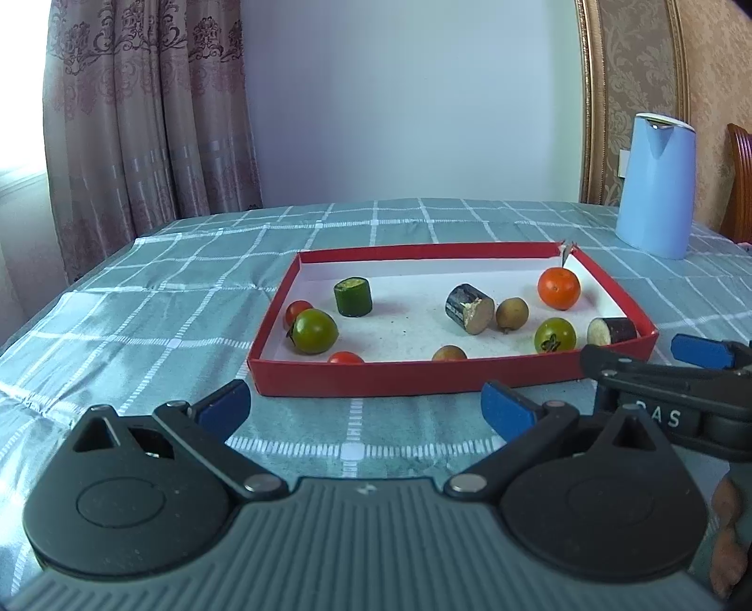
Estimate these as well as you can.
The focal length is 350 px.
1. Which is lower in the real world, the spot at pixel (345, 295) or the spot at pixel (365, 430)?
the spot at pixel (365, 430)
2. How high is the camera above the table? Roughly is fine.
around 17 centimetres
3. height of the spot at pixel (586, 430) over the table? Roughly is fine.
around 10 centimetres
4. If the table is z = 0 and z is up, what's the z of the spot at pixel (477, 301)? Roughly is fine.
around 3 centimetres
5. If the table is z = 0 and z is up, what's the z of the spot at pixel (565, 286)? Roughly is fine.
around 3 centimetres
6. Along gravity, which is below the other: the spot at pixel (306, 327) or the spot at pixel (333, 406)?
the spot at pixel (333, 406)
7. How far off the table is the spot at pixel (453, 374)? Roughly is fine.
around 2 centimetres
